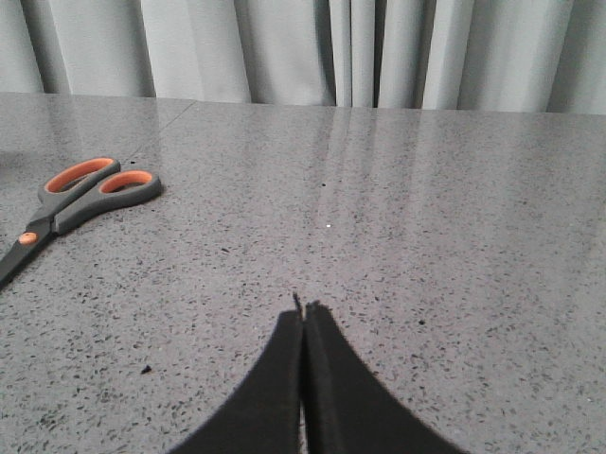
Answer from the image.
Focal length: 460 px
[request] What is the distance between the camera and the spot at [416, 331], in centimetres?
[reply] 22.9 centimetres
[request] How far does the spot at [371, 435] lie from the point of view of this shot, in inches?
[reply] 2.5 inches
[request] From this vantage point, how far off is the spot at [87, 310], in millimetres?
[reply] 239 millimetres
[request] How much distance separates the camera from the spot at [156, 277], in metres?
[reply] 0.265 metres
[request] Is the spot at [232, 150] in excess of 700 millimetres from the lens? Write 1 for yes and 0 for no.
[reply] 0
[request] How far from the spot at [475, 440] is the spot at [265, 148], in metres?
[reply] 0.340 metres
